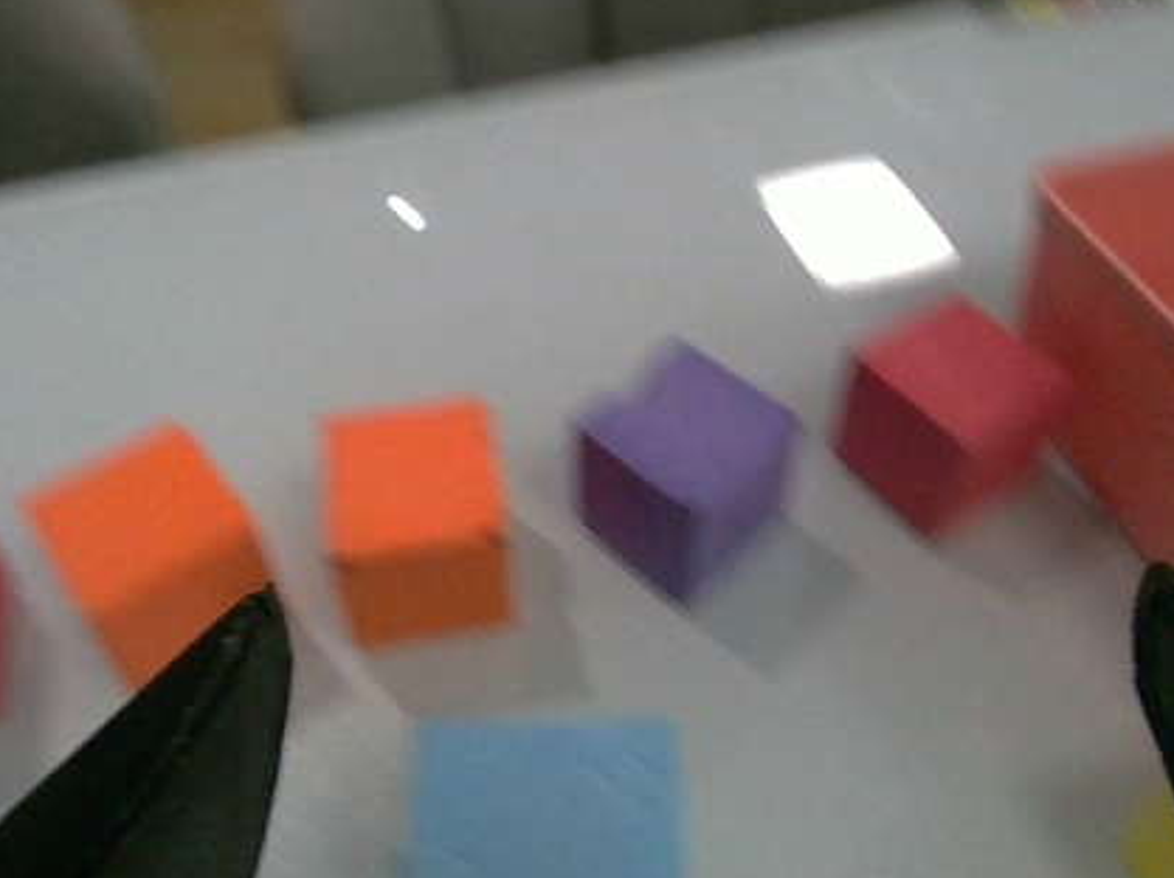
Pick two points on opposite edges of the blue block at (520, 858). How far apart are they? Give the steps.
Physical size ~ 6.8 cm
Edge pixels: (409, 858), (682, 858)
Size in pixels = 682 - 409 = 273 px
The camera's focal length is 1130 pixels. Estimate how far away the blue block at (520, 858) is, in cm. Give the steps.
Distance from the camera = focal length * physical size / size in pixels = 1130 * 6.8 / 273 = 28.1 cm
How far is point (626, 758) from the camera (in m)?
0.296
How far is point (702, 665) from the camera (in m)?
0.385
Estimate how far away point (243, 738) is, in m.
0.089
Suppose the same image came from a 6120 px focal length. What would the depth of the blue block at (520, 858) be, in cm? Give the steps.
Distance from the camera = focal length * physical size / size in pixels = 6120 * 6.8 / 273 = 152.4 cm
